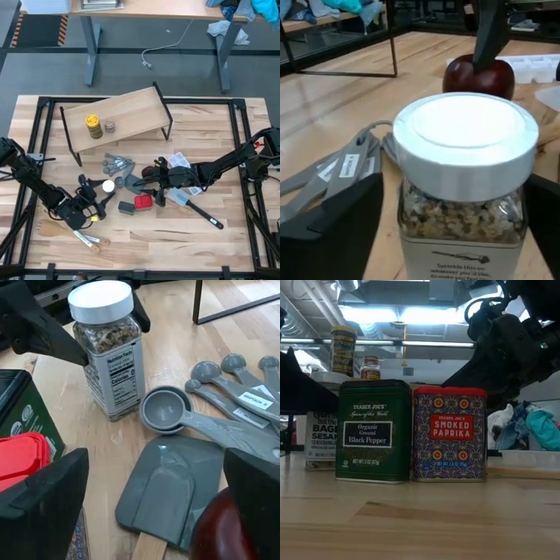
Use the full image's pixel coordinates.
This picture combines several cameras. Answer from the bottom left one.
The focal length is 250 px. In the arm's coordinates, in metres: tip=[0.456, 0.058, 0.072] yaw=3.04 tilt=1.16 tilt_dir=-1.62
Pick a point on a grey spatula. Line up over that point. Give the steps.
Grey spatula: pixel (178, 485)
Where the gripper would land: (164, 529)
Gap right in the image ≈ 0.013 m
Gap up in the image ≈ 0.030 m
Image right, in the arm's axes = (cos(yaw), sin(yaw)) = (cos(3.04), sin(3.04)) = (-0.995, 0.101)
Image up, in the arm's axes = (-sin(yaw), cos(yaw)) = (-0.101, -0.995)
Move = gap right × image right + gap up × image up = 0.013 × (-0.995, 0.101) + 0.030 × (-0.101, -0.995) = (-0.016, -0.029) m
Goal = tip + move = (0.456, 0.058) + (-0.016, -0.029) = (0.440, 0.029) m
Distance to move = √((-0.016)² + (-0.029)²) = 0.033 m
Lined up before the move (within 0.02 m)? 0.033 ≥ 0.02, so no
